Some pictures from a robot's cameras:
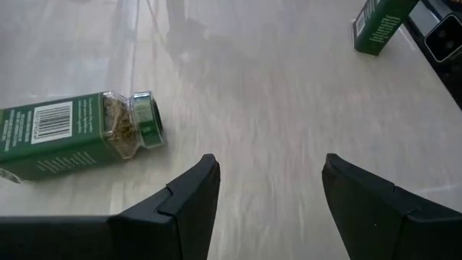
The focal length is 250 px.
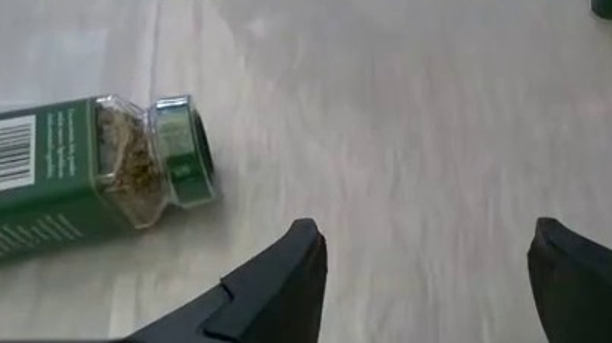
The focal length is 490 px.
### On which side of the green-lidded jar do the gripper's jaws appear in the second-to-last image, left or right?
right

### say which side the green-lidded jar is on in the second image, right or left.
left

